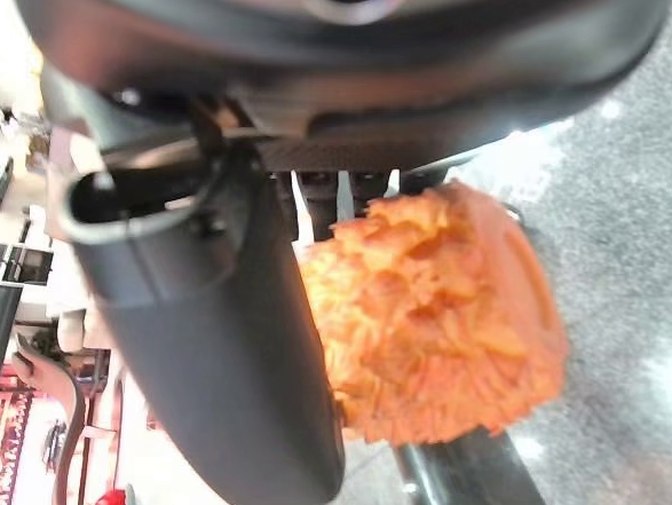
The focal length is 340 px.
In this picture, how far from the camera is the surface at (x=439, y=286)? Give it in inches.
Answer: 3.9 inches
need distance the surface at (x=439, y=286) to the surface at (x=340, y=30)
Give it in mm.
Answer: 75 millimeters
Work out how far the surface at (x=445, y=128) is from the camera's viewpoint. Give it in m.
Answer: 0.057 meters
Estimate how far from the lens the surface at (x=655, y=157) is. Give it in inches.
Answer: 15.4 inches
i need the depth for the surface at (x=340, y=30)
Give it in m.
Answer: 0.041 meters
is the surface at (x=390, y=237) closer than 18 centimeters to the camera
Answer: Yes
